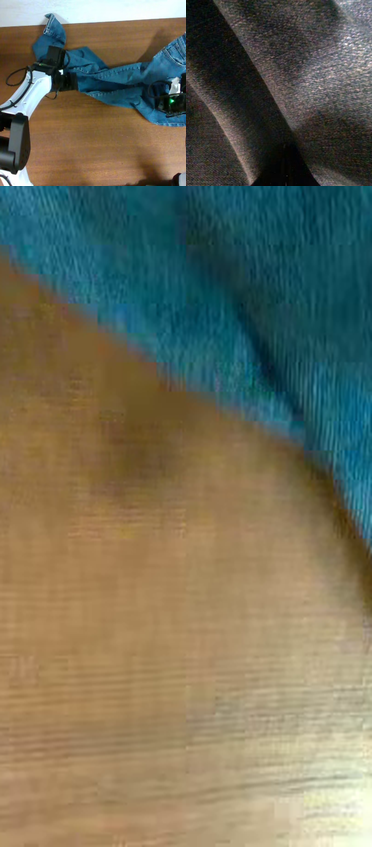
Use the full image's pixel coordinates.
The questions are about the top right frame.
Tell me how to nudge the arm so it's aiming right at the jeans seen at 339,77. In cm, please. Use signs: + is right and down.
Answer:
2.4, -4.6
